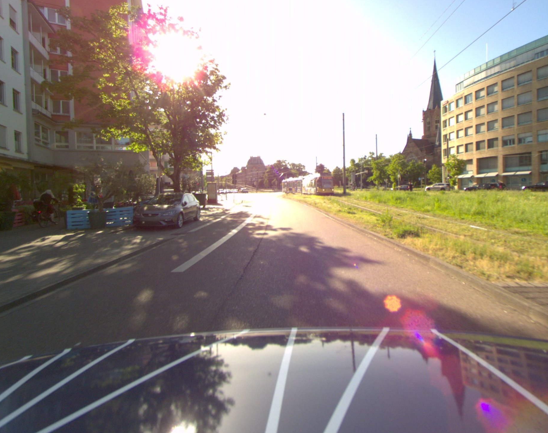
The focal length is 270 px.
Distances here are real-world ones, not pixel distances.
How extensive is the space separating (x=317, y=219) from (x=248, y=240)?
481 centimetres

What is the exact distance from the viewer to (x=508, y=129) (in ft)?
150

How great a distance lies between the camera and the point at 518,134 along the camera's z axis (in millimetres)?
44120

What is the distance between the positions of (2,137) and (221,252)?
21.0 metres

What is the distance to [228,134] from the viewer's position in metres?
22.6

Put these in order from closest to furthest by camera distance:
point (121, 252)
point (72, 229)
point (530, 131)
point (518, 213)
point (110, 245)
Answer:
point (121, 252)
point (110, 245)
point (518, 213)
point (72, 229)
point (530, 131)

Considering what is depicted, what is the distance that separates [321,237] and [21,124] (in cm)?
2466

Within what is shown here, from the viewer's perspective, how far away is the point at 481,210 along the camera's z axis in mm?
11399

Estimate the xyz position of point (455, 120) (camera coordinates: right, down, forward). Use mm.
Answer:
(42298, -22150, 57983)

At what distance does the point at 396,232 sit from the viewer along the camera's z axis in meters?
8.00

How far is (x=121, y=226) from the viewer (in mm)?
12703

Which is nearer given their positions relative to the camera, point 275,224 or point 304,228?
point 304,228

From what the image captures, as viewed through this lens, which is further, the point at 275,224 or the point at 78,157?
the point at 78,157

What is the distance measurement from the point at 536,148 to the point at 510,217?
50.5 meters

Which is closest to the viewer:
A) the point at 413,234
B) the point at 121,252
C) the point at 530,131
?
the point at 413,234

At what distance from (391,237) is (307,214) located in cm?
818

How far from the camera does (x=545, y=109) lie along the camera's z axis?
40192 mm

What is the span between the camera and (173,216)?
11195 mm

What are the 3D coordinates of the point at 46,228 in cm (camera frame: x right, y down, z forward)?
(-1007, 47, 1309)

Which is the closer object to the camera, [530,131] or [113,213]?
[113,213]

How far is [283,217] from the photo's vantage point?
15.0m

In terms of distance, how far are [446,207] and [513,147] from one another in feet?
160

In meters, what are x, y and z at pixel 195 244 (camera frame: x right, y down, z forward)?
(-2.38, 0.83, 8.80)
